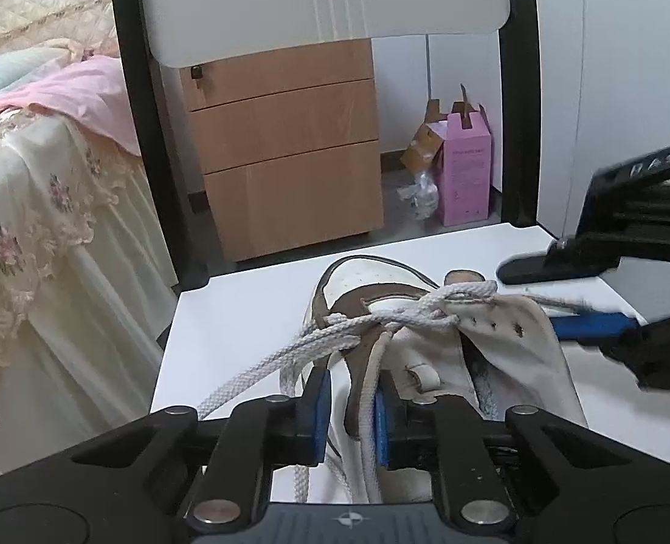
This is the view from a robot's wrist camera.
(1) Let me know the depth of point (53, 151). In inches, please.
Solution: Estimated at 19.0 in.
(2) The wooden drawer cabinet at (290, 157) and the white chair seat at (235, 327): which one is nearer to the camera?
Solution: The white chair seat is closer.
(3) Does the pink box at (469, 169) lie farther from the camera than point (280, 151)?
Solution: yes
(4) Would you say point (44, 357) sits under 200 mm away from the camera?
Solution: no
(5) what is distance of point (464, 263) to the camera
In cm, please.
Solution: Approximately 37.4 cm.
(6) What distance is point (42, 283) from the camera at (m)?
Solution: Somewhere near 0.398 m.
